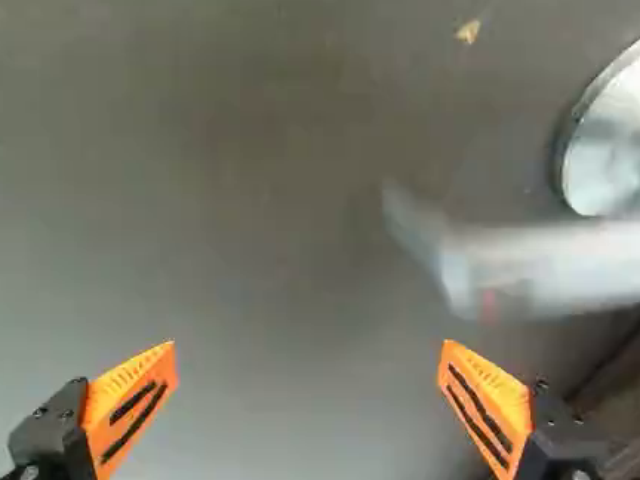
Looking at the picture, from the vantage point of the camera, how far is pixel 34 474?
0.297 feet

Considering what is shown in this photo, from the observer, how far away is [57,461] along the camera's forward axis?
0.097 meters

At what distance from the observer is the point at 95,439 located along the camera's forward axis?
11.1 cm

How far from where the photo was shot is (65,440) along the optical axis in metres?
0.102
